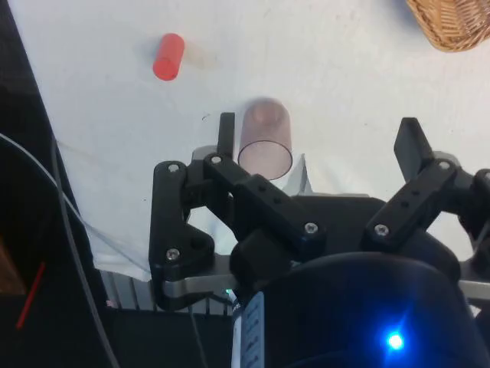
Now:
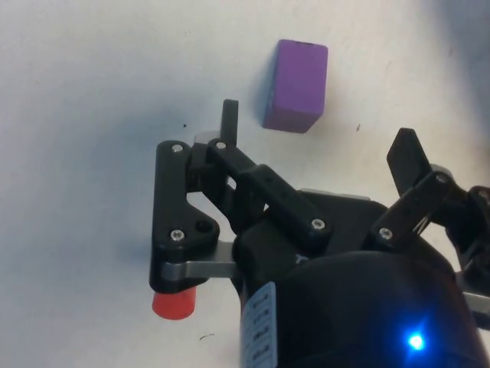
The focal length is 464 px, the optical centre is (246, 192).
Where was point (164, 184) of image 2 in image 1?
moved
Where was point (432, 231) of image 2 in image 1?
[340, 14]
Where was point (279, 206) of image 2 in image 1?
moved
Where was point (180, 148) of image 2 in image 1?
moved
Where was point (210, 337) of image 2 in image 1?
[208, 118]
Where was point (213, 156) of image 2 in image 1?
moved
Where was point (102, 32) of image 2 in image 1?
out of view
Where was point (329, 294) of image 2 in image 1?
on the gripper
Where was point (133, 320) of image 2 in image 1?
[156, 107]
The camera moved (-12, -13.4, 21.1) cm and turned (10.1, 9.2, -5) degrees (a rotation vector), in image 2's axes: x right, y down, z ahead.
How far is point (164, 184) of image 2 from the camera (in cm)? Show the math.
In image 1: it moved, so can't triangulate
Estimated depth ≈ 16.0 cm
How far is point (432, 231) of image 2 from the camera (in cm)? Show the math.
In image 1: (340, 14)
Lens distortion: small
Corrected for the turn = (340, 14) rotated by (-10.1, -9.2, 5) degrees = (272, 110)
Shift in x = 272 - 432 = -160 px
Pixels from centre = 272 - 246 = 26 px
Depth = (focal length × move right - pixels from centre × move ahead) / shift = (464 × (-12) - 26 × 21.1) / (-160) = (-5568 - 548.6) / (-160) = -6116.6 / (-160) = 38.2 cm
